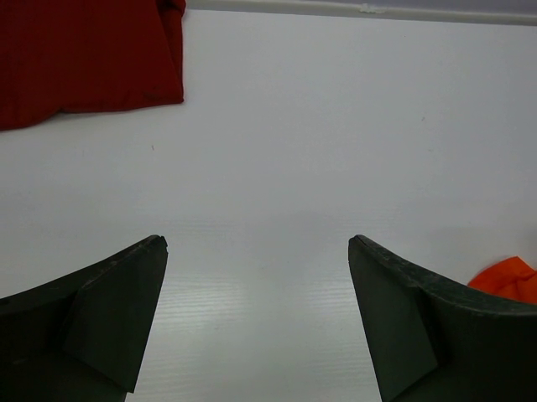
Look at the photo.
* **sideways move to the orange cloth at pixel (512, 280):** right: 28 centimeters
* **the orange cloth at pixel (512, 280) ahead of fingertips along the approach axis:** 8 centimeters
